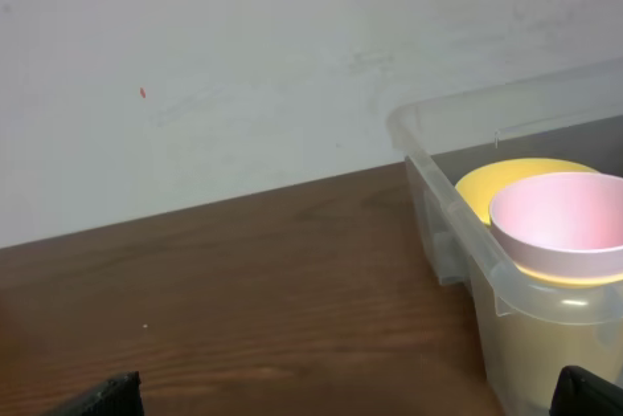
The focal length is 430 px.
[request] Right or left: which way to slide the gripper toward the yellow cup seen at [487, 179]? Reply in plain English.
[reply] Right, judging by the image.
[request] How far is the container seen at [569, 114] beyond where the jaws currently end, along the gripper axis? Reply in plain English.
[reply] Close to 31.7 centimeters.
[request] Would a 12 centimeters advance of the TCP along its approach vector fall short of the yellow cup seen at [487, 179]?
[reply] Yes
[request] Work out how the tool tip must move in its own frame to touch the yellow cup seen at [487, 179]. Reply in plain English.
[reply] Move 13.4 centimeters right, 5.0 centimeters down and 30.3 centimeters forward.
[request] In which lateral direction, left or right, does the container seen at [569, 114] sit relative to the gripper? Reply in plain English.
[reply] right
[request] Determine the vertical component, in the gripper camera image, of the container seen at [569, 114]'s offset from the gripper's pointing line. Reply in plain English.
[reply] Estimate: 0.5 centimeters up.
